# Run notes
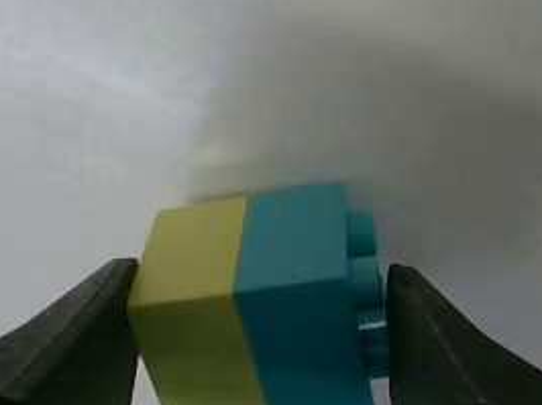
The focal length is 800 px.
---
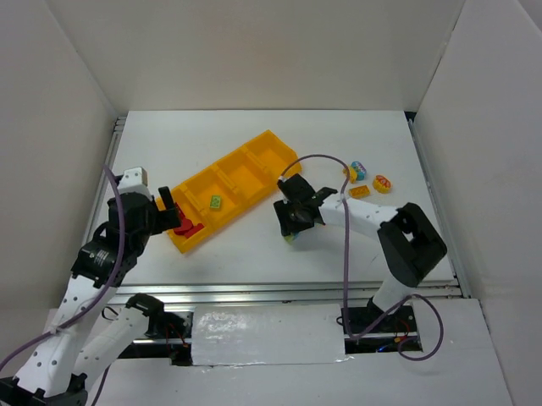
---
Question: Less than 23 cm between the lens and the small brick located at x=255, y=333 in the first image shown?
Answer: yep

